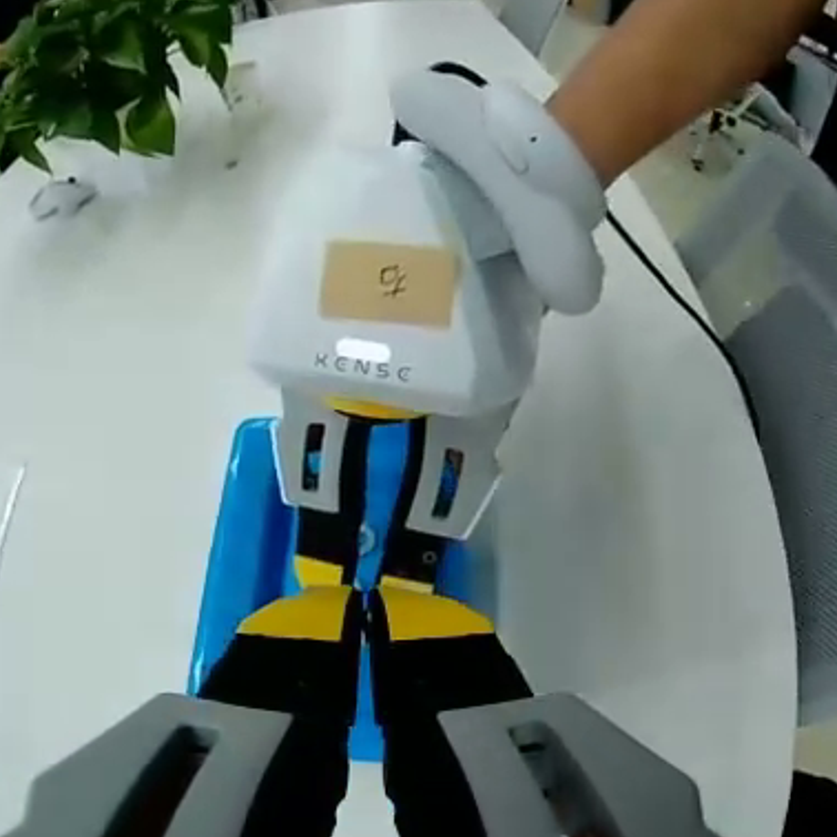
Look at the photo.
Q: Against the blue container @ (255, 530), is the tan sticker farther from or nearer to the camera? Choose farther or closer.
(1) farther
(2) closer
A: 2
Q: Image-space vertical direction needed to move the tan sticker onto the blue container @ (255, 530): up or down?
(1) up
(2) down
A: 2
